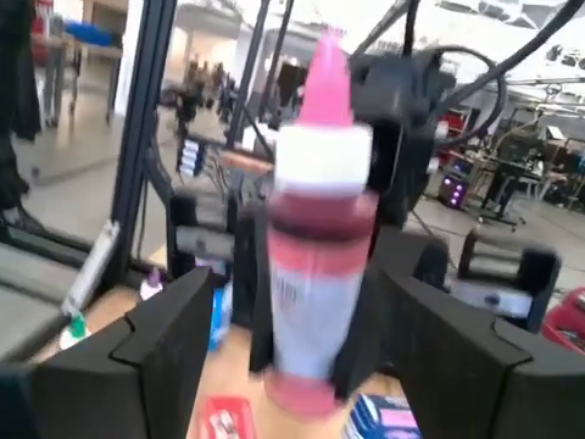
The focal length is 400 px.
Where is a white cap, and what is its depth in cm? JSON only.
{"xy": [324, 153], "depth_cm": 11.2}
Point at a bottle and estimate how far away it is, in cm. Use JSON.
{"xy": [321, 201], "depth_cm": 11.5}
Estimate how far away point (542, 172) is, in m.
4.952
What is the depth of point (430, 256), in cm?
16.4
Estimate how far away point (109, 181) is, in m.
3.426
